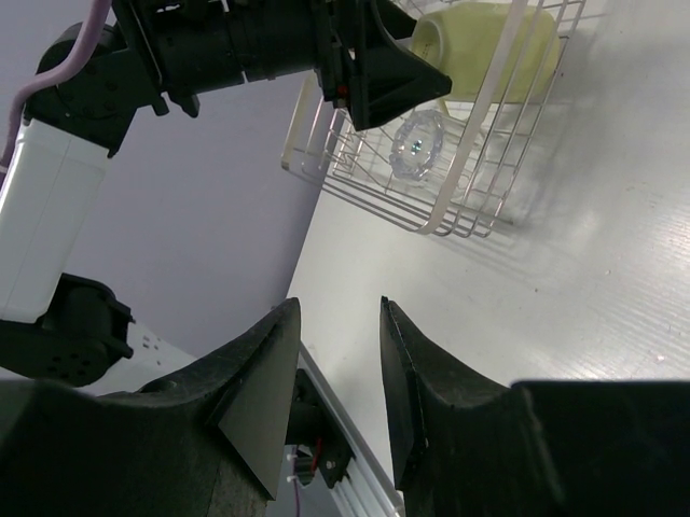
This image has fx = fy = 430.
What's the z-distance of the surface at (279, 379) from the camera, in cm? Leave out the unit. 11.6
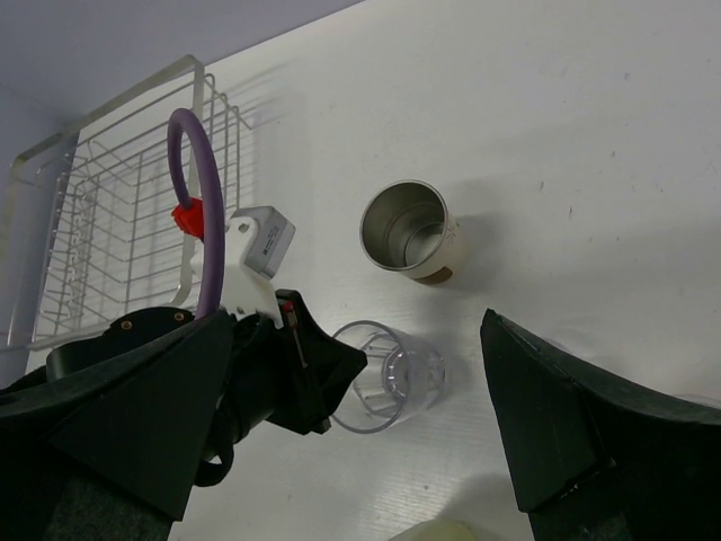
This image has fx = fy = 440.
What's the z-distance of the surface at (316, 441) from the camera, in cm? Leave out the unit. 44.3
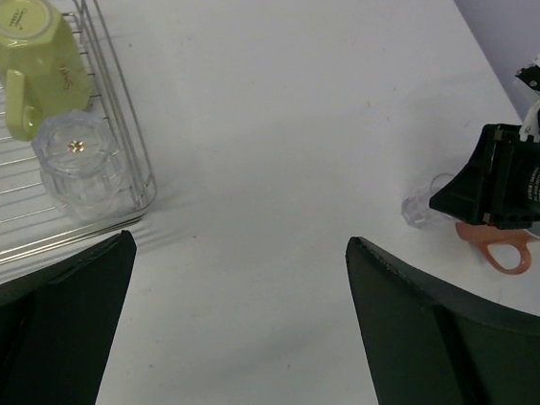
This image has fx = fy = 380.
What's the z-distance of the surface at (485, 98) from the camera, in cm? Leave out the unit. 65.4
